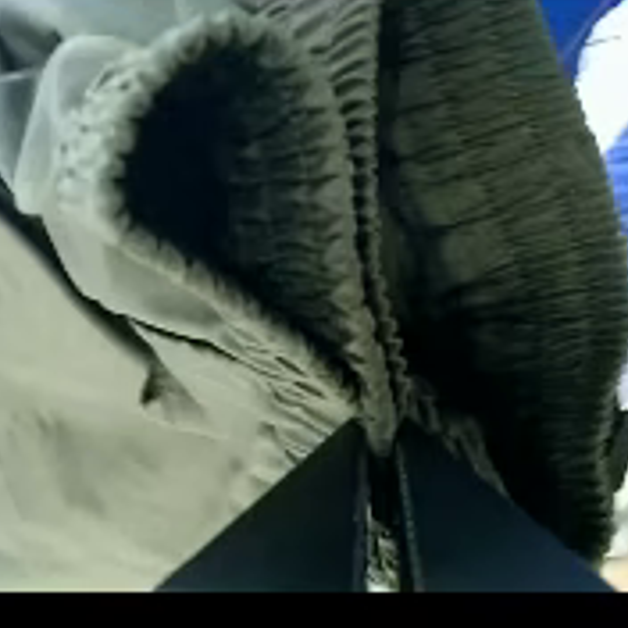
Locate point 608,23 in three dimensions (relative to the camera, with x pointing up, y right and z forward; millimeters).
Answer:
(94, 95, 270)

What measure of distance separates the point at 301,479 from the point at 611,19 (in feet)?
0.688

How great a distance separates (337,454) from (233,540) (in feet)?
0.119

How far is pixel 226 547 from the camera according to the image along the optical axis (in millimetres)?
104

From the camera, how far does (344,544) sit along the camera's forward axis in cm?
11.0

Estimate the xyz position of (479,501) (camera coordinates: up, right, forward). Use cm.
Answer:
(-2.8, 2.4, 12.1)

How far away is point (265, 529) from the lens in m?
0.110

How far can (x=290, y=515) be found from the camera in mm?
115

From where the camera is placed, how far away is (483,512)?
117 millimetres

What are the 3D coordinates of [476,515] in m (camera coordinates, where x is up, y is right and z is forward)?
(-0.029, 0.023, 0.116)

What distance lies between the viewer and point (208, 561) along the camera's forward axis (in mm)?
101

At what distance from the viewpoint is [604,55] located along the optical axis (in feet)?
0.900

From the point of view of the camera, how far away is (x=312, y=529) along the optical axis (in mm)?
110

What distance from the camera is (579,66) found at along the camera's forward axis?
10.95 inches
